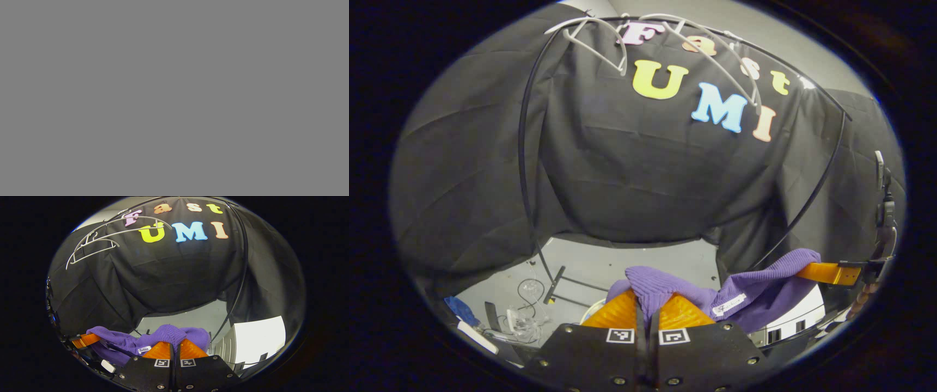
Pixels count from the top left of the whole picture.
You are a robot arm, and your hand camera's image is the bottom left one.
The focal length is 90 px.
Depth reading at the black rail near <245, 262>? In mm, please.
Answer:
Roughly 221 mm
please estimate depth for the point at <161, 303>
In mm, please.
Answer:
Roughly 1262 mm
The point at <131, 313>: less than 2000 mm from camera?
Answer:
Yes
Need the farther of the point at <127, 244> and the point at <114, 293> from the camera.
Answer:
The point at <114, 293>
The point at <137, 357> nearer to the lens than the point at <117, 327>?
Answer:
Yes
What is the depth value of the point at <190, 347>? In mm, please.
Answer:
Roughly 97 mm
In three-dimensional space, how far apart are the point at <114, 293> and the black rail near <245, 262>? In mm, please.
Answer:
Roughly 1383 mm
